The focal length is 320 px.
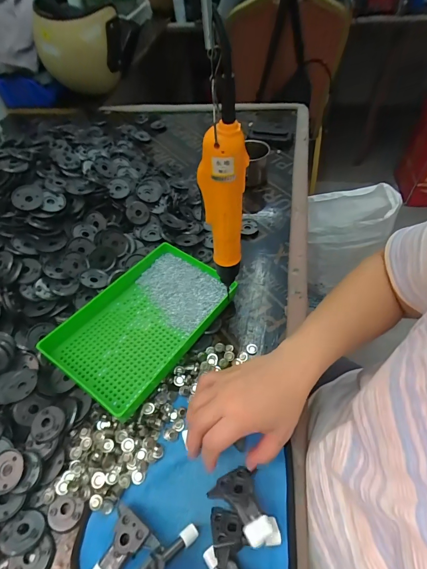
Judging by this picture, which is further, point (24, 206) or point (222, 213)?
point (24, 206)

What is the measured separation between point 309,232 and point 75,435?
2.162 feet

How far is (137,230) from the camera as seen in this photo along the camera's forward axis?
570 millimetres

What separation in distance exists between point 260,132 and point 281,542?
78.5 centimetres

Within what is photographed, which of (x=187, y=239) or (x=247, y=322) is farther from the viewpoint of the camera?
(x=187, y=239)

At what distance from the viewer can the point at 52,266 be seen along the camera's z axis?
47.6cm

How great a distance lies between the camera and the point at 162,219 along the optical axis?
0.579 meters

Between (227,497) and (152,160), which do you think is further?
(152,160)

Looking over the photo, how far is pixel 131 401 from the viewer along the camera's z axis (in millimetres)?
382

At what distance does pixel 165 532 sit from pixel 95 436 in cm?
12.9

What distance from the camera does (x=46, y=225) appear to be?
479 mm

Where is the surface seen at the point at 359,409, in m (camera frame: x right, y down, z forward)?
(0.142, 0.121, 0.305)

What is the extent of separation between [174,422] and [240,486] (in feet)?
0.350

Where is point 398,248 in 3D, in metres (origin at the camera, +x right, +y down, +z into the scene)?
(0.209, -0.041, 0.358)

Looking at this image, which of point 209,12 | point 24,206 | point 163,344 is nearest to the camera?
point 209,12

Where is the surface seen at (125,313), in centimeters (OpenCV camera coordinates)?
(-12.8, 4.2, 46.2)

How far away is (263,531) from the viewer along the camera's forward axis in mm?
286

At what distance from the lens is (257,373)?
0.323 m

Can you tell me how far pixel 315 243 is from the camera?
81.4 centimetres

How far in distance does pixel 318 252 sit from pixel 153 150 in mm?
501

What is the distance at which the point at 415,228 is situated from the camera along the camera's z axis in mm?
351

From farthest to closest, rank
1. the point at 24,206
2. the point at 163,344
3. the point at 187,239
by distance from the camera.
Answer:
the point at 187,239, the point at 24,206, the point at 163,344

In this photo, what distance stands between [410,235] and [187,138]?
0.664 metres
